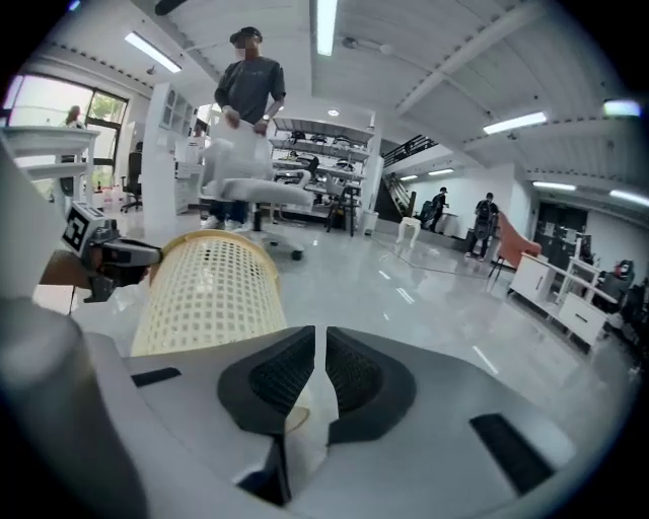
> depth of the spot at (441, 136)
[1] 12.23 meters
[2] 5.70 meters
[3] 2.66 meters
3
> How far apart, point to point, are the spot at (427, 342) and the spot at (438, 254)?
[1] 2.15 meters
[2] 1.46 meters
1
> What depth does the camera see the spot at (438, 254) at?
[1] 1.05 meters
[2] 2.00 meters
2
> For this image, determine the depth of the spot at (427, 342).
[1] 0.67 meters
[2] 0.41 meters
2
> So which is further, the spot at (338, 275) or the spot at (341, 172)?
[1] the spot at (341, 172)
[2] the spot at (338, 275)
1
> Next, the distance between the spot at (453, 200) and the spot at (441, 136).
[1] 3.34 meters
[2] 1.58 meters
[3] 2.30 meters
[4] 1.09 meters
3
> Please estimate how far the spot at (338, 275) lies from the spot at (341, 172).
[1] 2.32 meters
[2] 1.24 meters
1
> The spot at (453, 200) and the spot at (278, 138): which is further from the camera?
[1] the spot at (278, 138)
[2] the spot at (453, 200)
2
